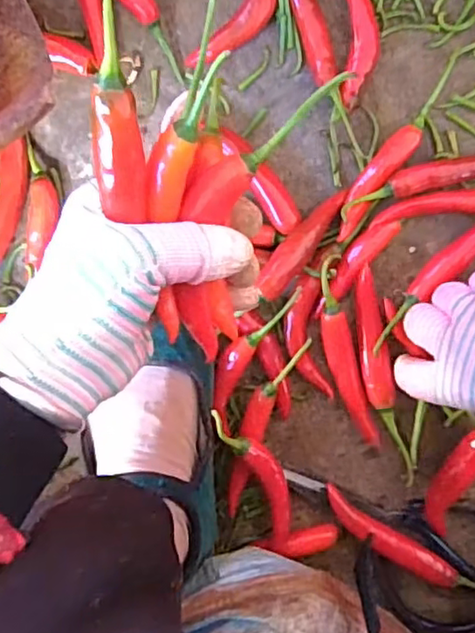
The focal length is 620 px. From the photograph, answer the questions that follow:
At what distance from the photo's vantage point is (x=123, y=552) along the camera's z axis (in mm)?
263

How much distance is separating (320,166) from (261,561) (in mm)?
262

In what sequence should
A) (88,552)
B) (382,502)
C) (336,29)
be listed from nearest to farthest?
1. (88,552)
2. (336,29)
3. (382,502)

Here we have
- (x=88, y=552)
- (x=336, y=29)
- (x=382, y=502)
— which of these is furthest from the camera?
(x=382, y=502)

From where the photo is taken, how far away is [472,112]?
395 millimetres

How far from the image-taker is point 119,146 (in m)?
0.247

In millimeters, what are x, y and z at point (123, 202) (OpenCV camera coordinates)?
(-48, -48, 262)

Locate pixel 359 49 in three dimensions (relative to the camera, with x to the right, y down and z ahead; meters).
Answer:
(0.078, -0.172, 0.383)

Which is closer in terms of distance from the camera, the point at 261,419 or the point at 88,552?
the point at 88,552

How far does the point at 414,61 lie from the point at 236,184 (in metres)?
0.202

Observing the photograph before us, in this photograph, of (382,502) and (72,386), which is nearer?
(72,386)

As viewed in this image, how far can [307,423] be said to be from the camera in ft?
1.462

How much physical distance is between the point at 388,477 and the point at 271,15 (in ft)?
1.067

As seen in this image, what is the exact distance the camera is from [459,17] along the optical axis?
15.21 inches

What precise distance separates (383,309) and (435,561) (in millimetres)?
179

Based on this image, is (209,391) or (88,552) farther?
(209,391)

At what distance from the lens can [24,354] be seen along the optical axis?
0.791 ft

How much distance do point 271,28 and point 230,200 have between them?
18.2 centimetres

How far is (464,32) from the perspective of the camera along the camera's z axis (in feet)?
1.267

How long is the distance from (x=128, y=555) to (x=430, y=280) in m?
0.248

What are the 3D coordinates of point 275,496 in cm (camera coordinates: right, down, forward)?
(2.6, 12.1, 43.0)

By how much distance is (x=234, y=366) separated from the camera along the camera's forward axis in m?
0.416

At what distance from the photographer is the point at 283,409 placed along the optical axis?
0.430m
